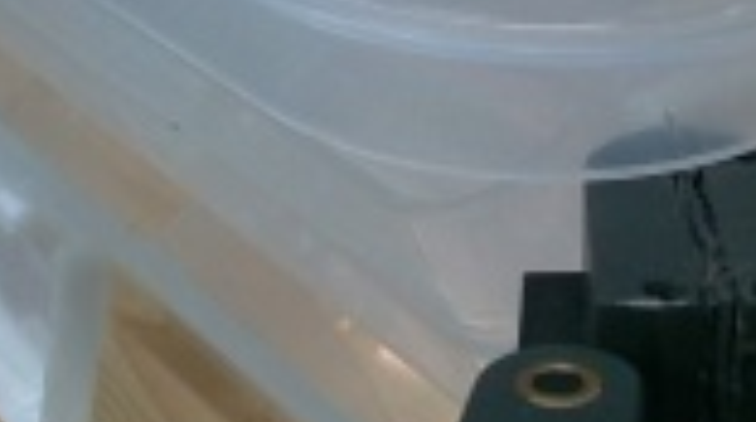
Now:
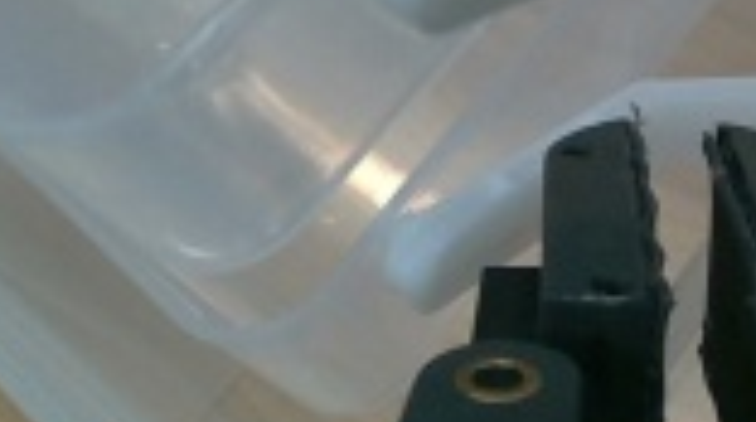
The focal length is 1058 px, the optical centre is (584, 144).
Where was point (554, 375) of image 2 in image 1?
on the gripper
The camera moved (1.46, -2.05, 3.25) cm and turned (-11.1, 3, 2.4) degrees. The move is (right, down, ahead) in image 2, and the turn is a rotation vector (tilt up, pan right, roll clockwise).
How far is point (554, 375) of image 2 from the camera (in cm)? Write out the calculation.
Match in image 1: it moves with the camera, so can't triangulate
Estimated depth: about 7.4 cm
